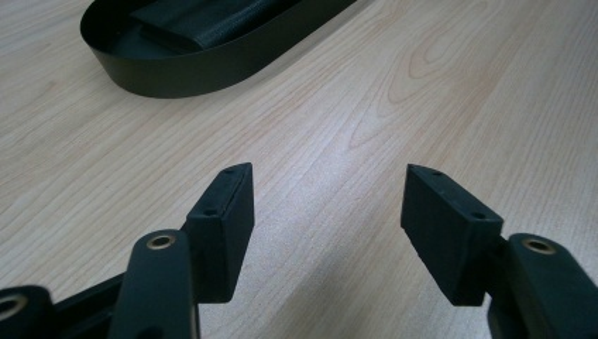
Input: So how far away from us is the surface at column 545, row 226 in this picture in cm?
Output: 13.7
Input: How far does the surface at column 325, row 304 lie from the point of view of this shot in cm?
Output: 12.5
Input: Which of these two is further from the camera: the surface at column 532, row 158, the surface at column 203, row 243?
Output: surface at column 532, row 158
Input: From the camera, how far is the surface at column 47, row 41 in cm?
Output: 27.1
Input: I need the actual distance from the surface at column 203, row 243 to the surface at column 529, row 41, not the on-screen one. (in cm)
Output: 26.5
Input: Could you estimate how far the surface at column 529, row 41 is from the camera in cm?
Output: 22.0
